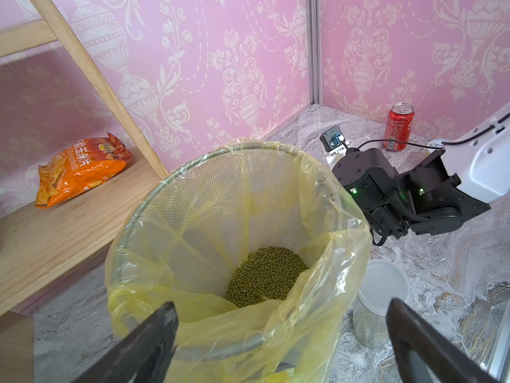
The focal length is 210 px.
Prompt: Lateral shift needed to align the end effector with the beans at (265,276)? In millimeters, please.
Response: Probably 33 mm to the left.

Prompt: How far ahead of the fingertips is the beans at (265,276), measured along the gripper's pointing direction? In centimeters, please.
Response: 24.1 cm ahead.

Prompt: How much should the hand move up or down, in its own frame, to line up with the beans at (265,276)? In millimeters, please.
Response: The gripper should go 248 mm down.

